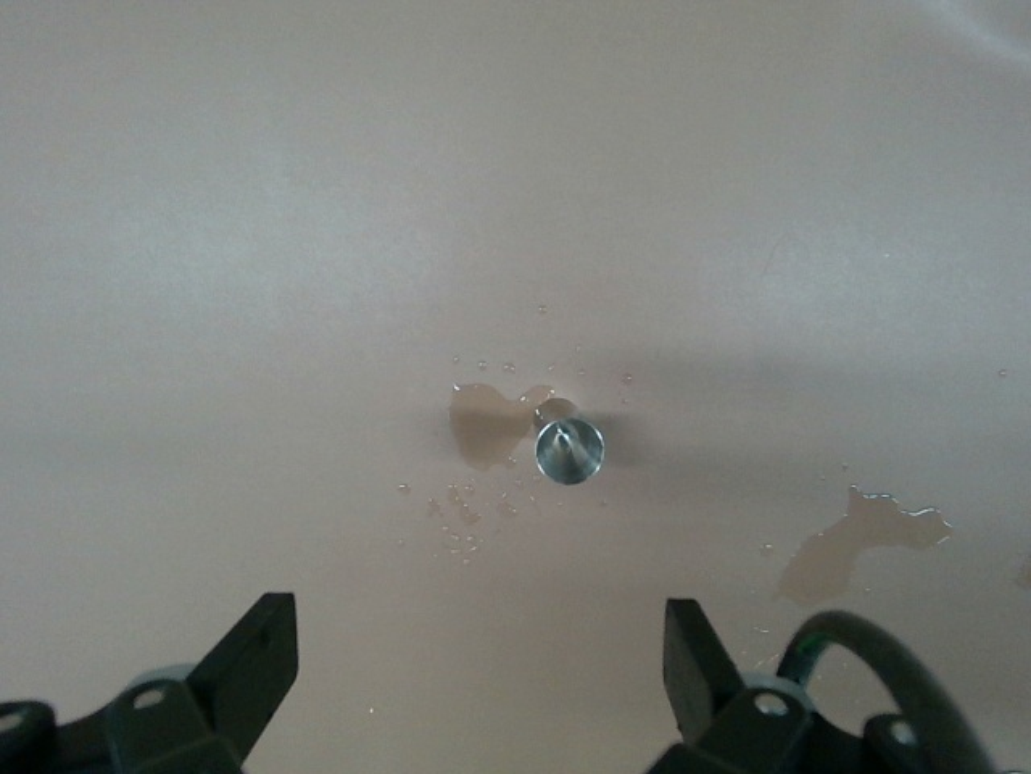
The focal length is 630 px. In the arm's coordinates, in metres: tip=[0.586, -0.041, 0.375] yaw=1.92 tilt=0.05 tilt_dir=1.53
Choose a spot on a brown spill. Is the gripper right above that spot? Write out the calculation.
Brown spill: at (492, 423)
Spot straight below the gripper: (488, 419)
Offset right in the picture ~ 0.003 m
Offset up in the picture ~ -0.003 m
Picture right, in the arm's axes = (cos(yaw), sin(yaw)) = (cos(1.92), sin(1.92)) = (-0.342, 0.940)
Picture up, in the arm's axes = (-sin(yaw), cos(yaw)) = (-0.940, -0.342)
Move = offset right * picture right + offset up * picture up = 0.003 * (-0.342, 0.940) + (-0.003) * (-0.940, -0.342) = (0.002, 0.004) m
Target = tip + move = (0.586, -0.041) + (0.002, 0.004) = (0.588, -0.037) m
Length of the move = sqrt(0.002**2 + 0.004**2) = 0.004 m
Lined up (within 0.02 m)? 0.004 < 0.02, so yes
